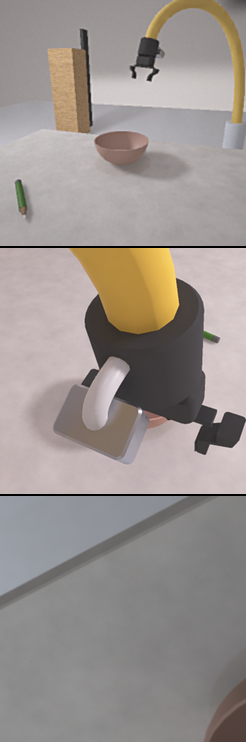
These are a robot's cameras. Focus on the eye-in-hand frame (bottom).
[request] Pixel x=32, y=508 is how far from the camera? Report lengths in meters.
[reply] The camera sees pixel x=32, y=508 at a depth of 1.142 meters.
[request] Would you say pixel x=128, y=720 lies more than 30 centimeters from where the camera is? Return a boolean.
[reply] true
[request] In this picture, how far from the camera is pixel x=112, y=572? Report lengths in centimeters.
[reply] Pixel x=112, y=572 appears at a camera distance of 36.0 centimeters.
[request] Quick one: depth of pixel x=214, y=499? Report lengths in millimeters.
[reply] The camera sees pixel x=214, y=499 at a depth of 320 millimeters.
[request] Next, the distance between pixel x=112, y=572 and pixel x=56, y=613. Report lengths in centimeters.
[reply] Straight-line distance, pixel x=112, y=572 to pixel x=56, y=613: 5.9 centimeters.
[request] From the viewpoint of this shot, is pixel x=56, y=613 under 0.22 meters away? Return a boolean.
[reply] false
